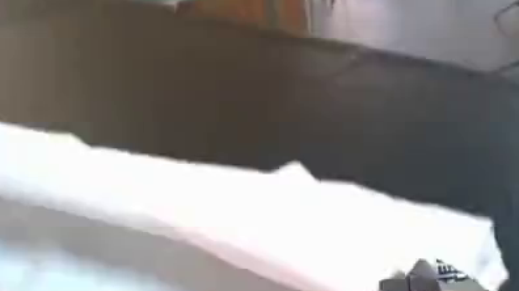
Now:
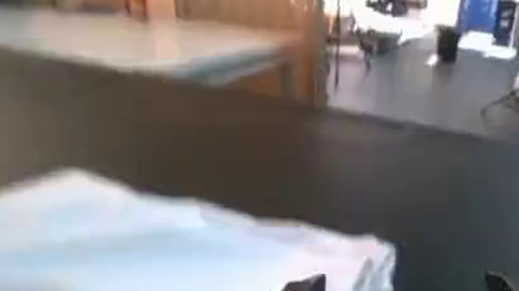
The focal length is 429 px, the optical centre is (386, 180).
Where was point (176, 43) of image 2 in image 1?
out of view
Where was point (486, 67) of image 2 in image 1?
out of view
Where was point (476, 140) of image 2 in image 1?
[419, 64]
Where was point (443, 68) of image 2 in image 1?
out of view
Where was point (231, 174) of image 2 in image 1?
[165, 105]
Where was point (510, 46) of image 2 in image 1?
out of view
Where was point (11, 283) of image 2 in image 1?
out of view
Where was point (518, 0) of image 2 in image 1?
out of view
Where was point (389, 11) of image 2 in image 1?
out of view
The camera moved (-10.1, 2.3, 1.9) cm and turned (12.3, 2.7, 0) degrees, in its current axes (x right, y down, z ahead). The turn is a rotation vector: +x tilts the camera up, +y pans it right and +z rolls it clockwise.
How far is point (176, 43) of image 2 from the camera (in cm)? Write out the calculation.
Same point in image 1: out of view, so can't triangulate
Estimated depth: about 98.8 cm
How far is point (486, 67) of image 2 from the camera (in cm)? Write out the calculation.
Same point in image 1: out of view, so can't triangulate
Estimated depth: about 510.3 cm
